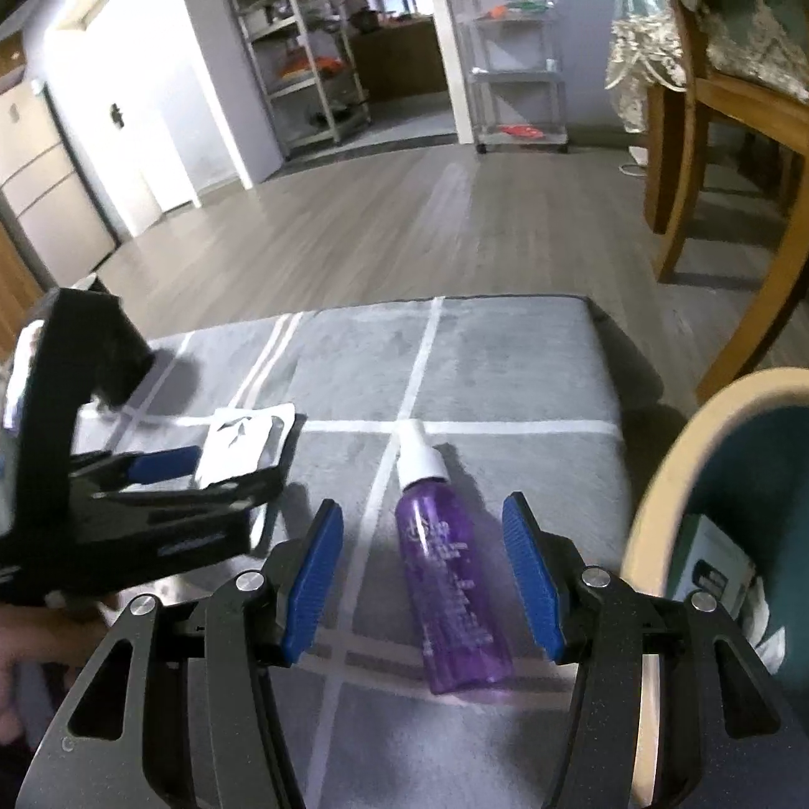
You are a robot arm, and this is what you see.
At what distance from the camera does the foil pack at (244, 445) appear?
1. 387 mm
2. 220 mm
2
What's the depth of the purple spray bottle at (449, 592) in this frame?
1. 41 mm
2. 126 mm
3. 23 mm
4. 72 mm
2
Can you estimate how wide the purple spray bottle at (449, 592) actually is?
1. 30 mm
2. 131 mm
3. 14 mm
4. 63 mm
1
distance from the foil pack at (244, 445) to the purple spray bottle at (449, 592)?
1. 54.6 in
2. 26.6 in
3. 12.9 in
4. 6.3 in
4
